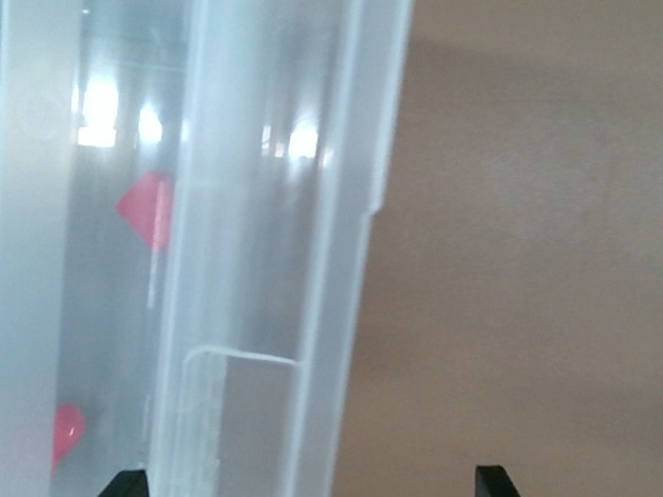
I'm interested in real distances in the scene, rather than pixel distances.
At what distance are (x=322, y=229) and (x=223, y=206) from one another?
62mm

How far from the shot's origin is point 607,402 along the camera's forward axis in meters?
0.34

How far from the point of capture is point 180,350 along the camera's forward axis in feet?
0.69

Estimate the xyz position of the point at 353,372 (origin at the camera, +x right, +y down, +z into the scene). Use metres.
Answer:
(0.014, 0.080, 0.355)

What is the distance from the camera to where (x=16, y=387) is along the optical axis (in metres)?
0.22

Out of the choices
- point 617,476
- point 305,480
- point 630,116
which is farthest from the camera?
point 617,476

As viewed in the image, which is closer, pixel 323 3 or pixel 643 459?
pixel 323 3

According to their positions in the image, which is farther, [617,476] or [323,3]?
[617,476]

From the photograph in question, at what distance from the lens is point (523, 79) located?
0.33 metres

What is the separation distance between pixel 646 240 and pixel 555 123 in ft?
0.30

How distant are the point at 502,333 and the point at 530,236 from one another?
6.4 cm

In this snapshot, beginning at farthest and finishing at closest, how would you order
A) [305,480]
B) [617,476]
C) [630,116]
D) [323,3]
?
[617,476], [630,116], [323,3], [305,480]

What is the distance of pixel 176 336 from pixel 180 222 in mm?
43

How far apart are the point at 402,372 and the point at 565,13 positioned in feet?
0.78

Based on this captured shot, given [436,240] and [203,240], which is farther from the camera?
[436,240]

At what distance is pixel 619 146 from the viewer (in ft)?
1.08

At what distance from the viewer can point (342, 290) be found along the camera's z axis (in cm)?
16.3

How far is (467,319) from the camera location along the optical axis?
0.35 meters

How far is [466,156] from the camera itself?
0.34m

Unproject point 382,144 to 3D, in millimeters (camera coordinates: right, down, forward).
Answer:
(14, -29, 157)

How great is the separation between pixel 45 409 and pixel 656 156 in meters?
0.35

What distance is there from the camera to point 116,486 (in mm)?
135

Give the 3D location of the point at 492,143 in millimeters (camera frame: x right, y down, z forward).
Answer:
(97, -63, 335)
